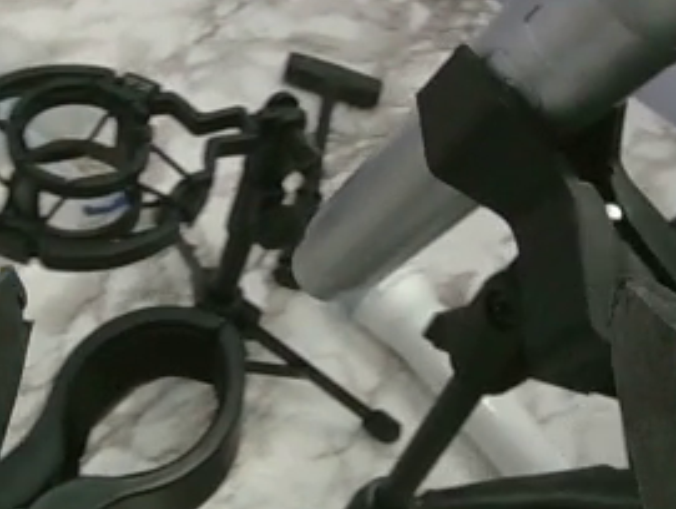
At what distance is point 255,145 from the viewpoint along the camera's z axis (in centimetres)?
38.2

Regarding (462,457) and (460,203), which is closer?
(460,203)

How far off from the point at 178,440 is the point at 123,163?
195 millimetres

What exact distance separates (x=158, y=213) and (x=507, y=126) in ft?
0.518

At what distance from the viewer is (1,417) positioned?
145 mm

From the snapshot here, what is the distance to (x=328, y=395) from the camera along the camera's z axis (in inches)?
21.56

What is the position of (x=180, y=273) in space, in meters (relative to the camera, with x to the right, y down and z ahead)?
(-0.091, 0.010, 0.570)

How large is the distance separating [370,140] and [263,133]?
0.313m

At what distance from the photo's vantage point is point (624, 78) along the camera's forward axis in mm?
222

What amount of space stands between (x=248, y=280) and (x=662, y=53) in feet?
1.295

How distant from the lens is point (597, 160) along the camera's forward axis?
0.242m

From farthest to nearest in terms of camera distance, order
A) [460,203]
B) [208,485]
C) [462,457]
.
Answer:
[462,457], [460,203], [208,485]

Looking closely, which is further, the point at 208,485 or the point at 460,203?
the point at 460,203

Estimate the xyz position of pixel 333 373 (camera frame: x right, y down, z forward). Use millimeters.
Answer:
(-3, 66, 558)

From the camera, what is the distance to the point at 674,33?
0.202m

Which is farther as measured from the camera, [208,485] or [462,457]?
[462,457]

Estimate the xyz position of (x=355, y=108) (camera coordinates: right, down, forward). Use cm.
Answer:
(1.3, -10.7, 70.9)

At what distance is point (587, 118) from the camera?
236 millimetres

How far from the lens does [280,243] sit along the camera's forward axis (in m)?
0.414

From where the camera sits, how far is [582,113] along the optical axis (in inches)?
9.20

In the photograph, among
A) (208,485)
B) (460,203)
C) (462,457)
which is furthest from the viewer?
(462,457)

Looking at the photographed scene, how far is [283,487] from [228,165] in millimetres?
216

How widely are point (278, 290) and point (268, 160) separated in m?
0.195
